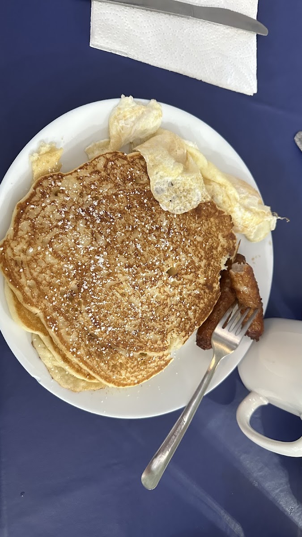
What's the distance to the metal fork from the camera position (inches)? Tell me briefly.
About 17.0 inches.
Need depth of the fork handle near (176, 432) from the camera. In inches, please. Tell me briefly.
Estimated at 16.9 inches.
Depth to the fork tines, please. In inches, please. Tell me briefly.
Depth: 18.1 inches.
Say the depth of the spot at (107, 402). In inches, please. Tell me briefly.
About 17.5 inches.
I want to know how far the spot at (63, 236) is from the camera. In inches, please. Tell me briefly.
16.2 inches, roughly.
